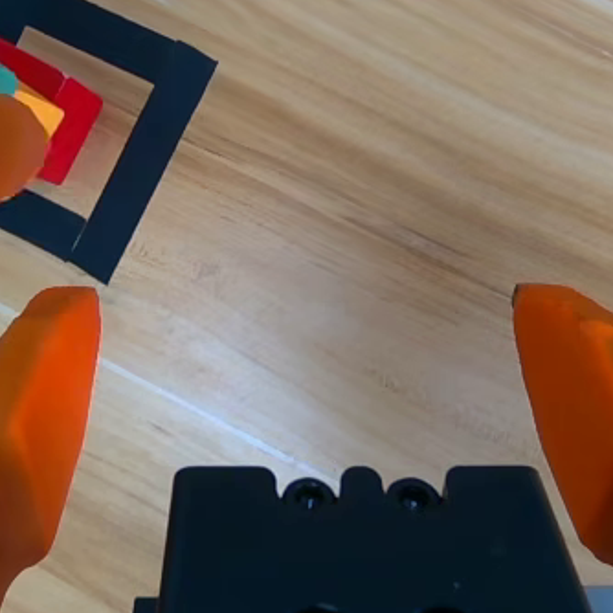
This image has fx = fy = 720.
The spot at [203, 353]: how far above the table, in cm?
0.0 centimeters.

